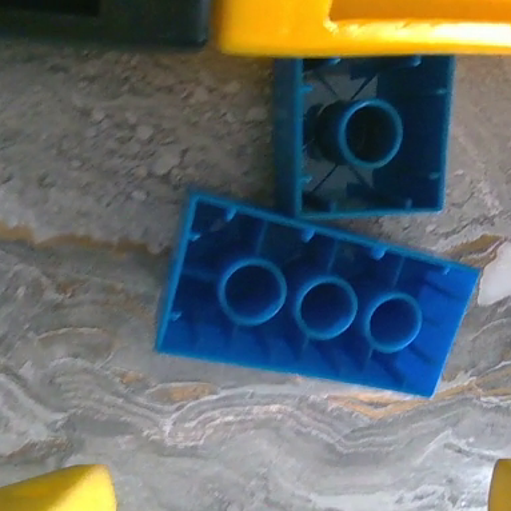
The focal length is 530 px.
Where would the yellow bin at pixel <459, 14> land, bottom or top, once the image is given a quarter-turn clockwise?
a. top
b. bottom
b

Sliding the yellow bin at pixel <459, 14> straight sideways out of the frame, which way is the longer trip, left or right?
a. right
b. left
b

